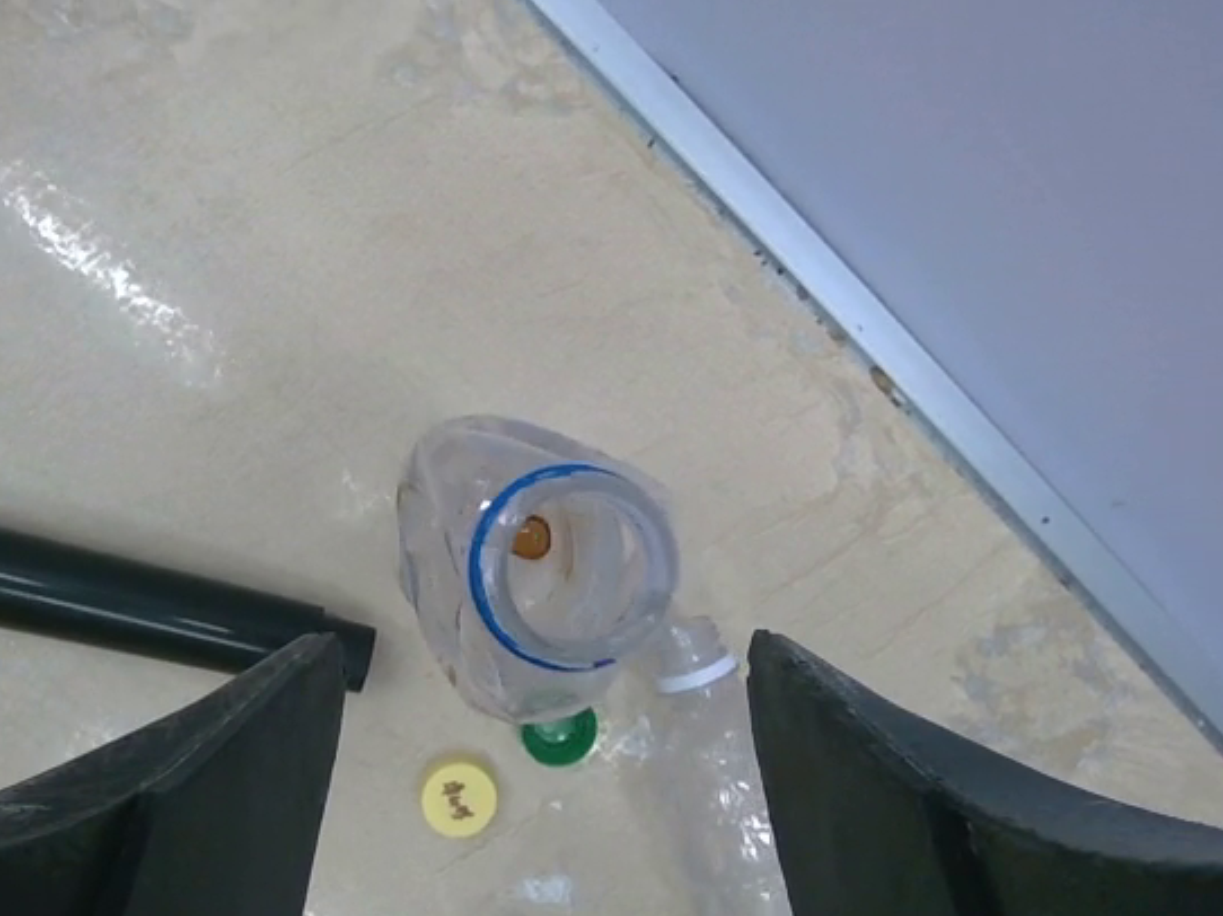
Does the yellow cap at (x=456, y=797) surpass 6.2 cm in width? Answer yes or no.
no
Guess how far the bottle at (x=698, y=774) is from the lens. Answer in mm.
I'd say 357 mm.
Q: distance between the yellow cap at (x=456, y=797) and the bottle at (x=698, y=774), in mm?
About 97 mm.
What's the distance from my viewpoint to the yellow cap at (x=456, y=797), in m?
The camera is 0.339 m from the yellow cap at (x=456, y=797).
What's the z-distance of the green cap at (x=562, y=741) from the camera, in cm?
I'd say 34.8 cm.
